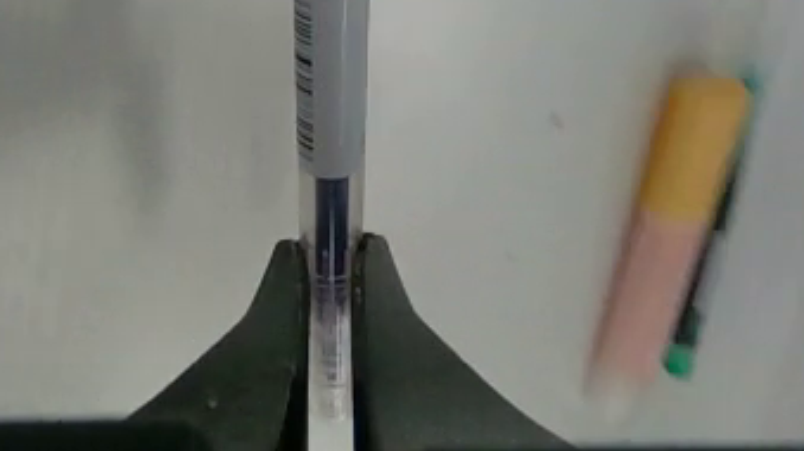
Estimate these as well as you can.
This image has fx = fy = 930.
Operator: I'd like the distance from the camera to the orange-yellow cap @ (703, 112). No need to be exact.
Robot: 261 mm.
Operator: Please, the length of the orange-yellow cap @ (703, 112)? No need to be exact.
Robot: 42 mm.
